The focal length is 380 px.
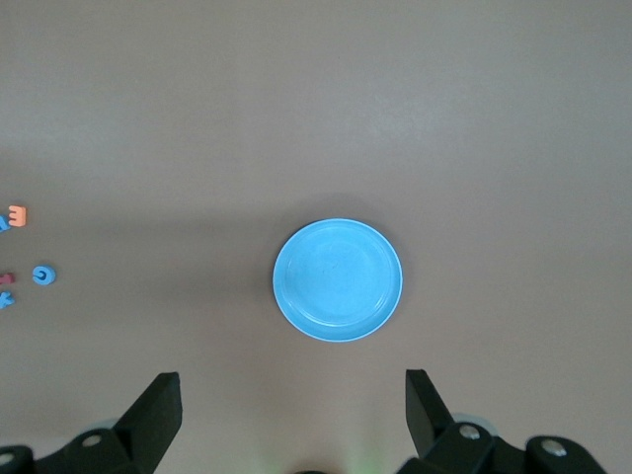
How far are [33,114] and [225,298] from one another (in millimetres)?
402

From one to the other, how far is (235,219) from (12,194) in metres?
0.36

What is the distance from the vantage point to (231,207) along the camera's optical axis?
0.59 metres

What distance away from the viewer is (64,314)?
63.4 cm

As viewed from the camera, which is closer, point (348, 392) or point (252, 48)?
point (252, 48)

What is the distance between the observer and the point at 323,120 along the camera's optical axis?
0.56m

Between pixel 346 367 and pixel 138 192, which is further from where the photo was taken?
pixel 346 367

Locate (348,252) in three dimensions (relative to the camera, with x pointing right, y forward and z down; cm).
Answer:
(4.6, 59.0, 2.1)

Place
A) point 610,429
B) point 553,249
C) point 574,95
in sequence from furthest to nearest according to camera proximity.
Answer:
1. point 610,429
2. point 553,249
3. point 574,95

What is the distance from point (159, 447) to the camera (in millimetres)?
126

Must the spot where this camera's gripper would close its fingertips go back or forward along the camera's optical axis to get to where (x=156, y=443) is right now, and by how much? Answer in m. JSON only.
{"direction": "back", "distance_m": 0.037}

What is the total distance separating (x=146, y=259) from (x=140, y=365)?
19.0 centimetres

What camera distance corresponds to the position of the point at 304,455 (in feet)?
2.20

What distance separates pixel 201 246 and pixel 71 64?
32.4 cm

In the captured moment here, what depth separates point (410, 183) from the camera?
0.57 metres

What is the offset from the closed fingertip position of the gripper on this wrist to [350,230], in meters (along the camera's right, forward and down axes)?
(0.059, 0.415, -0.072)

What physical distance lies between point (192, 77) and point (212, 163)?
125 millimetres

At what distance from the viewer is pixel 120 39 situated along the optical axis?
0.54m

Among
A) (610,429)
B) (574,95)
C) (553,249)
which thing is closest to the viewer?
(574,95)

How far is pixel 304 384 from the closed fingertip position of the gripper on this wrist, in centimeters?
51.5

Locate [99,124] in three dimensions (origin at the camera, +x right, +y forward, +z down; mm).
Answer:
(-329, 569, -171)

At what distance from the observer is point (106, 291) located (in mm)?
623

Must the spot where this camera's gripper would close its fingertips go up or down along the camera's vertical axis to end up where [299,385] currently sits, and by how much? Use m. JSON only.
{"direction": "down", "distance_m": 0.189}

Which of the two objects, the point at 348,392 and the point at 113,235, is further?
the point at 348,392

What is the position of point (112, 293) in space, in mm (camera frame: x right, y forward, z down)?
(-339, 623, 91)

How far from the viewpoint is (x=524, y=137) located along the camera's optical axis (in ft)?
1.81

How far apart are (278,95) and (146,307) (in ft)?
1.31
